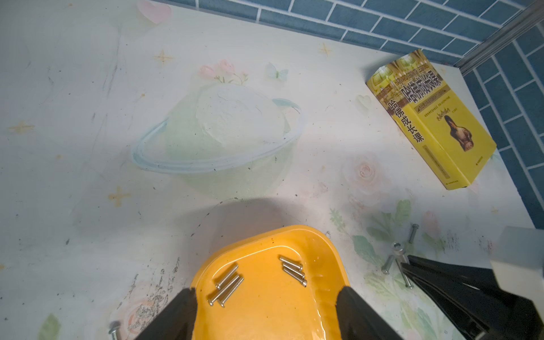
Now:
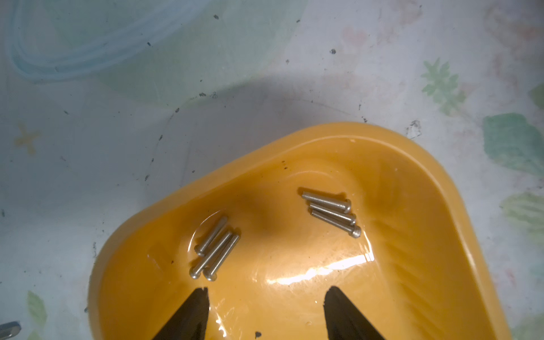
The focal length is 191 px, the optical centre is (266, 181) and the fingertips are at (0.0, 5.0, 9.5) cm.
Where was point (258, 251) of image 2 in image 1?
[252, 290]
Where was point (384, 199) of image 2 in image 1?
[317, 263]
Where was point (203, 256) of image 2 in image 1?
[220, 289]
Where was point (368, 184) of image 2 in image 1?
[310, 257]
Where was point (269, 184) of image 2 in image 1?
[263, 250]
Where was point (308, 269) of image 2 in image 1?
[278, 305]
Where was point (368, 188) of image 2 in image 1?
[310, 259]
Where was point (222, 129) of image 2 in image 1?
[242, 217]
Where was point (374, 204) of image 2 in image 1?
[312, 268]
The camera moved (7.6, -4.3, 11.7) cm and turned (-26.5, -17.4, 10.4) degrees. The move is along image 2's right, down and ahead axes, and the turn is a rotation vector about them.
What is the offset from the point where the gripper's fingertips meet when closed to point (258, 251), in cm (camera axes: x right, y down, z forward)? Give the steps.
Same point in image 1: (252, 290)
Lens distortion: small
Without the rotation = (252, 290) rotated by (26.5, 17.4, -10.4) degrees = (320, 189)
Disparity in x = 320 − 258 = 62 px
Pixels from centre = 320 − 266 = 54 px
Depth = (focal length × move right − pixels from centre × move ahead) / disparity = (191 × 7.6 − 54 × 11.7) / 62 = (1451.6 − 631.8) / 62 = 819.8 / 62 = 13.2 cm
Right of the camera ≈ -0.5 cm
Down from the camera ≈ 4.5 cm
Offset = (right, down, depth) − fingertips = (-0.5, 4.5, 13.2) − (0.0, 5.0, 9.5) = (-0.5, -0.5, 3.7) cm
If I closed now, would that point be between the fingertips? no
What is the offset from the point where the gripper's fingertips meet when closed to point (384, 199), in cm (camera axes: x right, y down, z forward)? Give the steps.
Same point in image 1: (317, 263)
Lens distortion: small, but non-square pixels can throw off triangulation
Depth ≈ 11.8 cm
Right of the camera ≈ 7.4 cm
Down from the camera ≈ 1.0 cm
Offset = (right, down, depth) − fingertips = (7.4, 1.0, 11.8) − (0.0, 5.0, 9.5) = (7.4, -4.0, 2.3) cm
If I closed now, would that point be between the fingertips? no
